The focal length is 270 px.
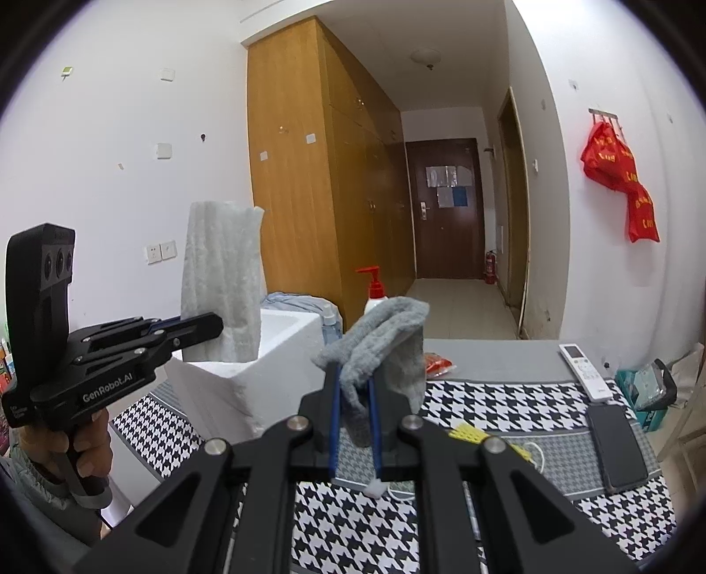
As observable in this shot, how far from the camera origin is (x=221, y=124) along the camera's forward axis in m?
1.278

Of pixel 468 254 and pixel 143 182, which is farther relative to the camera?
pixel 468 254

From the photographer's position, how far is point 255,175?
62.52 inches

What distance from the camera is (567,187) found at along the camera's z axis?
0.904m

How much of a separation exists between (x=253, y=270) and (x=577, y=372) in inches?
20.52

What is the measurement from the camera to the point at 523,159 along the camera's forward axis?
60.89 inches

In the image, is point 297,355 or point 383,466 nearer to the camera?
point 383,466

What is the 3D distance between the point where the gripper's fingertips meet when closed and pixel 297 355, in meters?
0.208

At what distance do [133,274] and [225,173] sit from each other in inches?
32.81

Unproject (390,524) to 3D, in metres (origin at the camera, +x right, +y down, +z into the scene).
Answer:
(0.038, 0.234, 0.208)

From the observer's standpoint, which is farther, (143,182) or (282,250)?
(282,250)

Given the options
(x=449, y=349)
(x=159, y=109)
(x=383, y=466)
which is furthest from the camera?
(x=159, y=109)

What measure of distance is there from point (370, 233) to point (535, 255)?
1.283 m

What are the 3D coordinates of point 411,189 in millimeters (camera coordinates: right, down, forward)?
(839, -1601, 3622)

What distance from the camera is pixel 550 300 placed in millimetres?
1280

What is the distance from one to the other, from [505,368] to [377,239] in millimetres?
1939

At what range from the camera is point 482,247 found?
3.503 metres

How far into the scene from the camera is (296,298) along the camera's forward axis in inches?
66.31

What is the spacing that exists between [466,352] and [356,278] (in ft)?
4.450

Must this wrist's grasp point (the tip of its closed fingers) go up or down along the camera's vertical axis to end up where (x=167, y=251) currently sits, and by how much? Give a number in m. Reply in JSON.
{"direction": "up", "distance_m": 0.279}

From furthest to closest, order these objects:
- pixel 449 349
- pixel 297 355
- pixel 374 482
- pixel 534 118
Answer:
pixel 534 118
pixel 449 349
pixel 297 355
pixel 374 482

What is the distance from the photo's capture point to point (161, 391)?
460 mm

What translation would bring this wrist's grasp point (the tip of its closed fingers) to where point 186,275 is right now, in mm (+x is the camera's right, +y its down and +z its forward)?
(-116, -54, 31)

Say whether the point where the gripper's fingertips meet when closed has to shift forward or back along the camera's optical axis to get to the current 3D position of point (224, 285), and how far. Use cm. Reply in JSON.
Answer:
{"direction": "forward", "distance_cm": 4.5}

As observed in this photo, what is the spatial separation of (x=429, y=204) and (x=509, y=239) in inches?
59.79

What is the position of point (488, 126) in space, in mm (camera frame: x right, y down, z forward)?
(1772, -2285, 2671)

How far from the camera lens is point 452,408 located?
37.4cm
